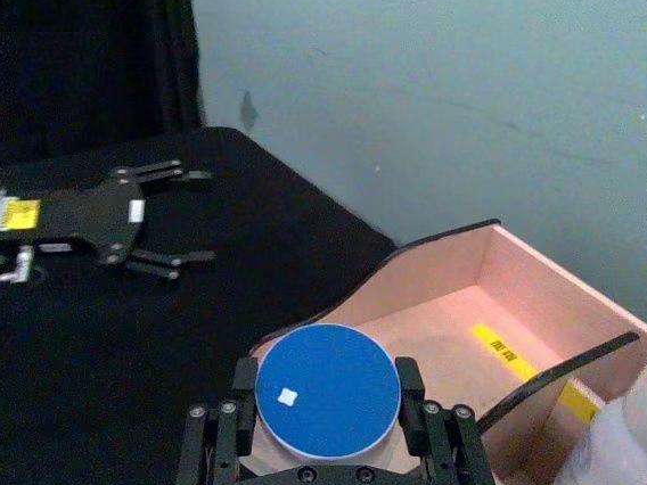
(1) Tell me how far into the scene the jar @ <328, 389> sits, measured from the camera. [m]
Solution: 0.144 m.
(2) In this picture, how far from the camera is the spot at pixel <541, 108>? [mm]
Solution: 339 mm.
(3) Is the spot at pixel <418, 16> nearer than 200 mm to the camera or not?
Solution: Nope.
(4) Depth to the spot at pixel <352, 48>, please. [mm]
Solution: 494 mm.
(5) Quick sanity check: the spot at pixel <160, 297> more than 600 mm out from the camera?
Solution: Nope.
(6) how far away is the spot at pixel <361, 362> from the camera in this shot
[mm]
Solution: 149 mm.
